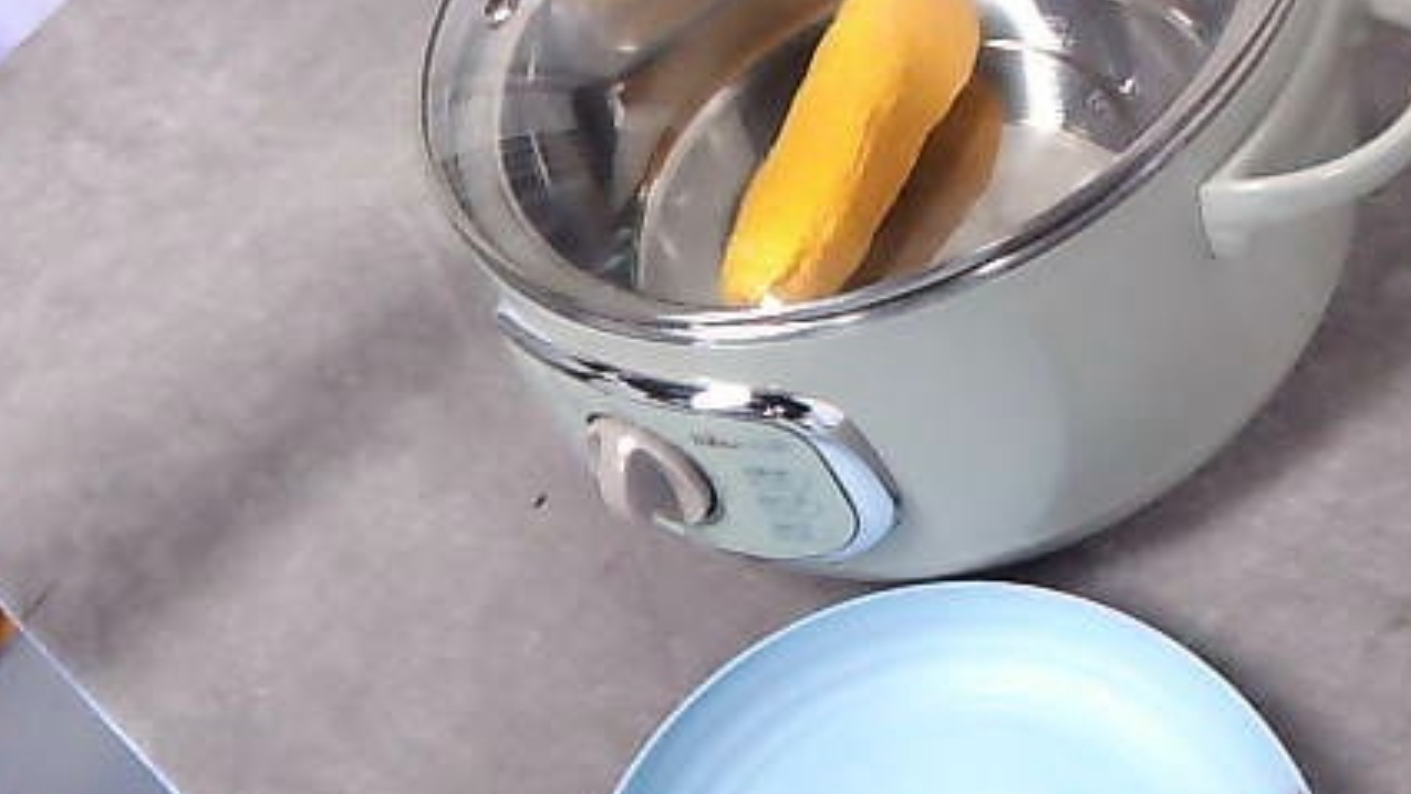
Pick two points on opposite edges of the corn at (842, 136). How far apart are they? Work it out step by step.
True span ≈ 3.9 cm
Opposite edges: (792, 109), (912, 173)
Span in the image = √((912 − 792)² + (173 − 109)²) = 136 px
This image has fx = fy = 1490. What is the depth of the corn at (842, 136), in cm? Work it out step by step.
Depth = focal length × true span / span in the image = 1490 × 3.9 / 136 = 42.7 cm
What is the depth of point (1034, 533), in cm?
40.5
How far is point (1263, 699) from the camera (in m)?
0.399
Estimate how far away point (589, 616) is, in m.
0.489
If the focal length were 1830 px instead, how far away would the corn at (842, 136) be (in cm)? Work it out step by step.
Depth = focal length × true span / span in the image = 1830 × 3.9 / 136 = 52.5 cm
